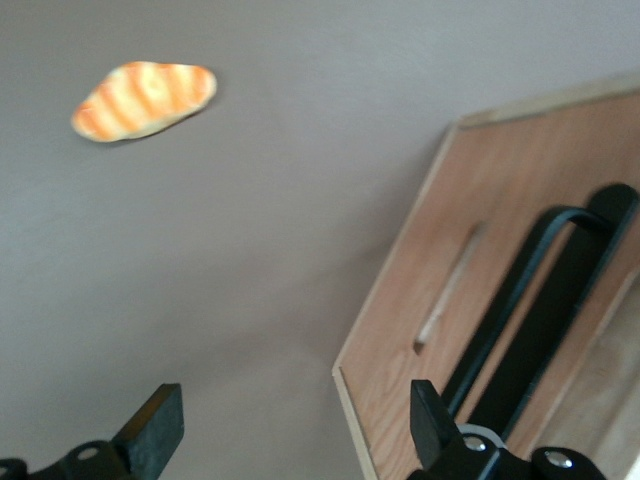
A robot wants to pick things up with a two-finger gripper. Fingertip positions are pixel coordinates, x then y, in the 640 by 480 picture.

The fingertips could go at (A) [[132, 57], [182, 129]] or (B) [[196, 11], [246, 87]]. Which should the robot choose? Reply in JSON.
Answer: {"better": "A", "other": "misses"}

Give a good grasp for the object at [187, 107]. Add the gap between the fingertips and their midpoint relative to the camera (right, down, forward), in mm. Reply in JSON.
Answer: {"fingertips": [[124, 58], [168, 139]], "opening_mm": 83, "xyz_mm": [-174, -144, 381]}

